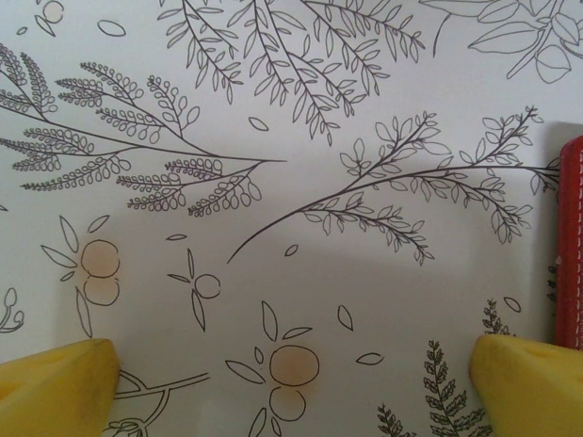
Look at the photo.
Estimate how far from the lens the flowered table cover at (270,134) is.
The depth of the flowered table cover at (270,134) is 9.6 cm.
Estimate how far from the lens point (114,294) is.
The depth of point (114,294) is 9.6 cm.
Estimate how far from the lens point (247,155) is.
The depth of point (247,155) is 9.6 cm.
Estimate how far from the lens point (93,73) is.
The depth of point (93,73) is 9.7 cm.
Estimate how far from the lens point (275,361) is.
The depth of point (275,361) is 9.5 cm.
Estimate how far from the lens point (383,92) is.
The depth of point (383,92) is 9.5 cm.
